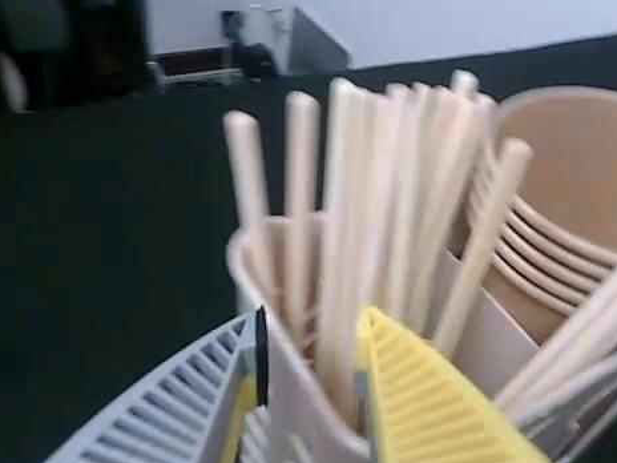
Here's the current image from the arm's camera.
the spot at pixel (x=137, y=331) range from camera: 32.6 centimetres
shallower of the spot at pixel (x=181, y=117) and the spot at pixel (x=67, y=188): the spot at pixel (x=67, y=188)
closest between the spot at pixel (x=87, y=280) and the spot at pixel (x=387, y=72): the spot at pixel (x=87, y=280)
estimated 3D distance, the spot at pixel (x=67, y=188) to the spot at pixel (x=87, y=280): 8.4 centimetres
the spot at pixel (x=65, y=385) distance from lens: 29.8 centimetres
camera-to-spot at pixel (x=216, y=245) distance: 37.9 centimetres
